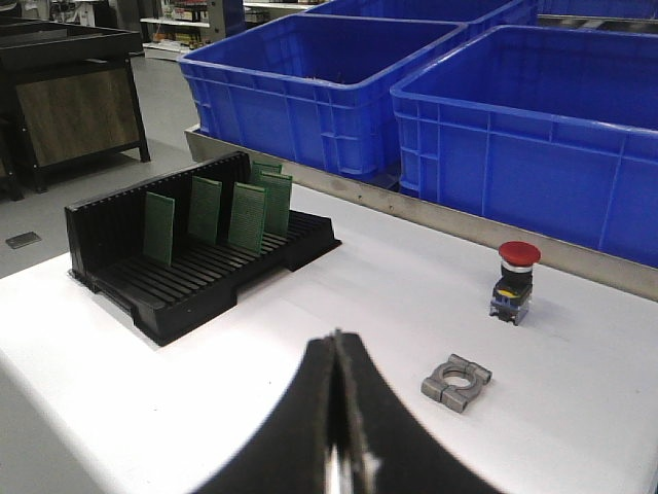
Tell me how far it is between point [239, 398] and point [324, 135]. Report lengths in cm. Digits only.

44.6

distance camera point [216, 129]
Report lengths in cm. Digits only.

95.9

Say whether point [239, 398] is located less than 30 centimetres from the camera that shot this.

no

